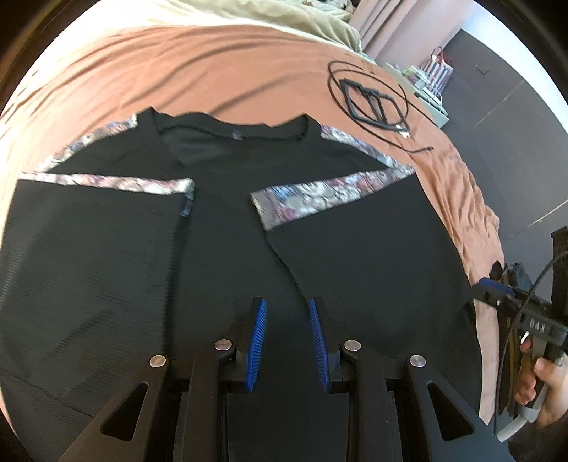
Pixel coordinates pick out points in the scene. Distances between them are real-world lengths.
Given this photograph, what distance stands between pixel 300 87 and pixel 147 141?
246 mm

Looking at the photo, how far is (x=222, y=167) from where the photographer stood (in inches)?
6.90

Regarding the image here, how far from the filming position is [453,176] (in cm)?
37.1

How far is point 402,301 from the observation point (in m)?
0.176

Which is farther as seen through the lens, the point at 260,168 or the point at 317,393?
the point at 260,168

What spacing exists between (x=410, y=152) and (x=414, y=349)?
34.1cm

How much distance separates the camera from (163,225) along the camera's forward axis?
0.447ft

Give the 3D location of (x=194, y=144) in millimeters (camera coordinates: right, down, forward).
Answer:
(-82, -94, 174)

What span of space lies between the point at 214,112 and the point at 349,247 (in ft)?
0.667

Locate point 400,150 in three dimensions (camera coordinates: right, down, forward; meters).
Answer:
(0.203, -0.170, 0.322)

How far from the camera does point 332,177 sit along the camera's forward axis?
0.687 feet

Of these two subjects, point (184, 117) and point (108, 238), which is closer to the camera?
point (108, 238)

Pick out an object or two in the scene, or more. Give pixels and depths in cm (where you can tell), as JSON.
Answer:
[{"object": "brown bedsheet", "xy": [220, 71], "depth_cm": 22.8}, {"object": "beige blanket", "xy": [269, 17]}, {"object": "black shirt", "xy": [220, 227], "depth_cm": 15.4}]

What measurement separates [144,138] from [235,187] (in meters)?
0.107

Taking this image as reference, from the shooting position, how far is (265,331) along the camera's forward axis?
0.136 m

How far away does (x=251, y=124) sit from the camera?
0.695 ft

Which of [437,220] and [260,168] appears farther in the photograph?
[437,220]

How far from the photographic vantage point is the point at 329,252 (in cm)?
17.3
